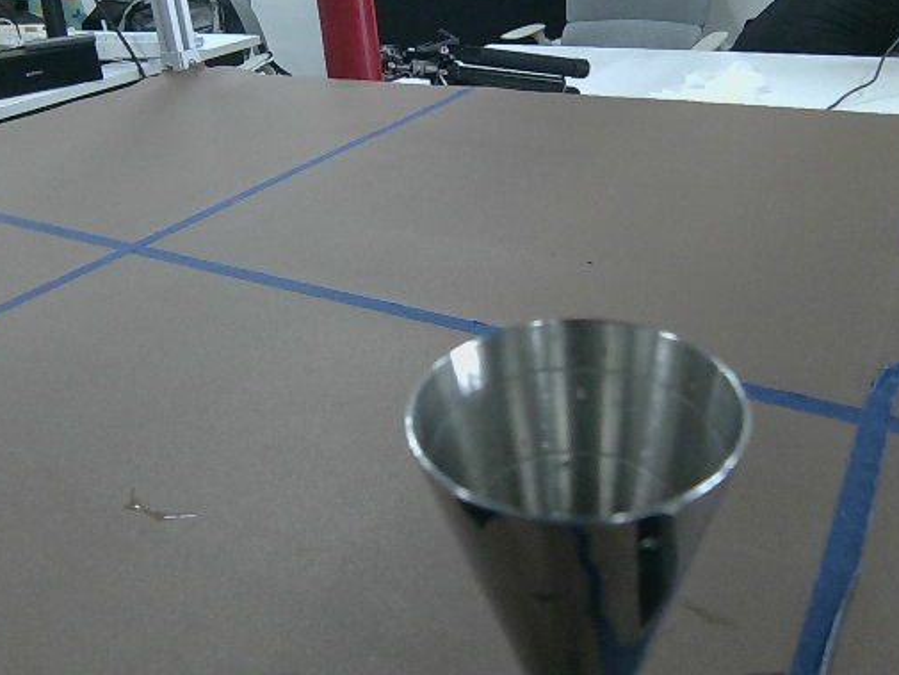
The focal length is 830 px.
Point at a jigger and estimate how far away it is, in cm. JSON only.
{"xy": [575, 444], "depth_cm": 13.6}
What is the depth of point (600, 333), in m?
0.13
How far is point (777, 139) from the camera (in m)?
0.59
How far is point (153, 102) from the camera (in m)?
0.84
